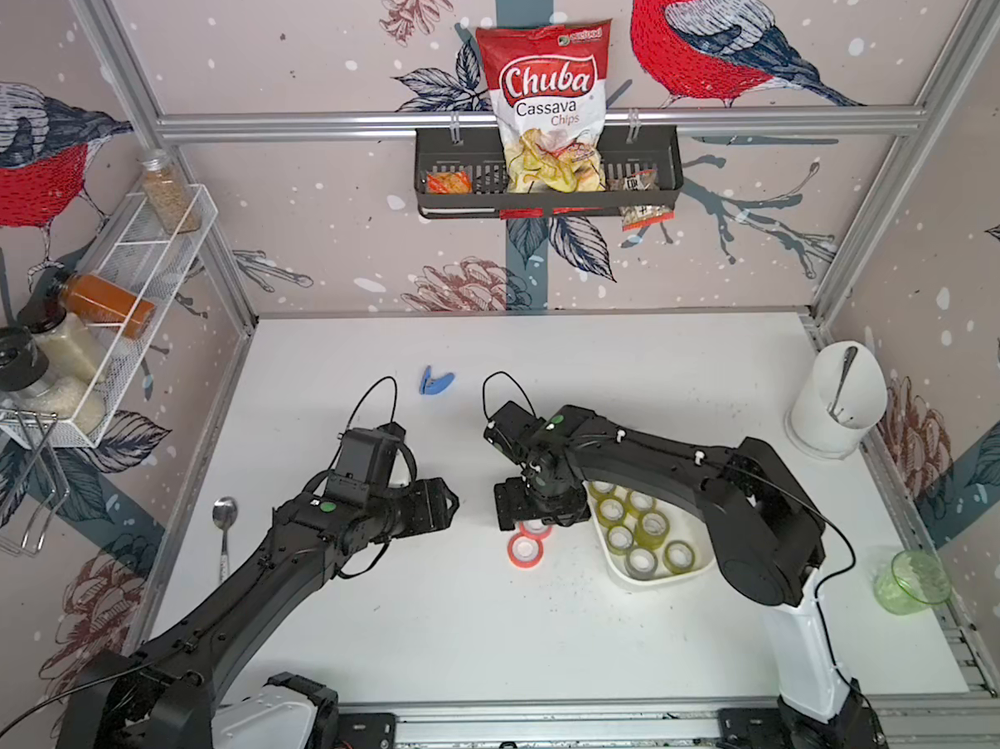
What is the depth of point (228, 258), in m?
1.159
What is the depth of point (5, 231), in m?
0.699
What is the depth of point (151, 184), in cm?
84.8
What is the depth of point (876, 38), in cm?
88.0
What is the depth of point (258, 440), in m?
1.053
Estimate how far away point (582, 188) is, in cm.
89.5
